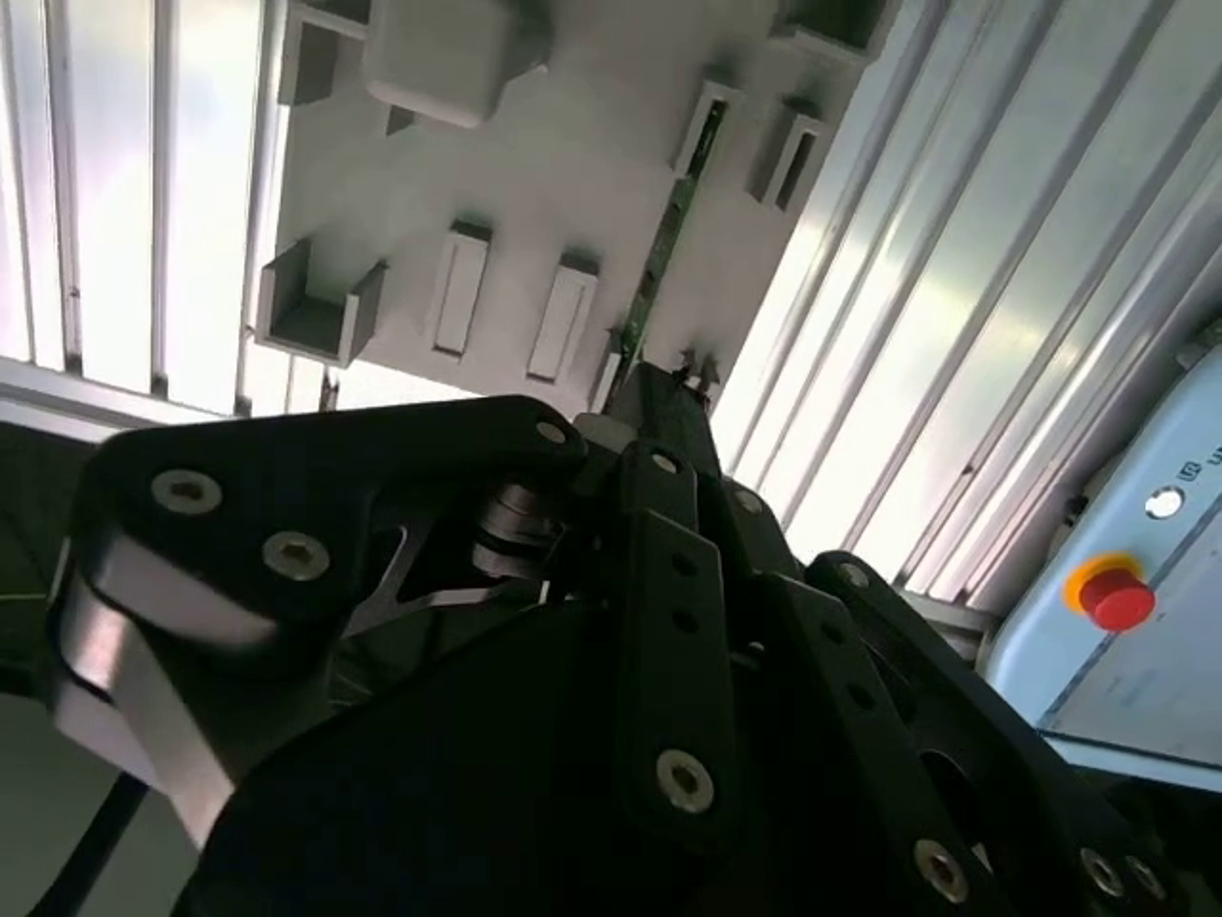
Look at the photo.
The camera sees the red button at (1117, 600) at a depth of 352 millimetres.
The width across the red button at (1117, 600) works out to 31 millimetres.
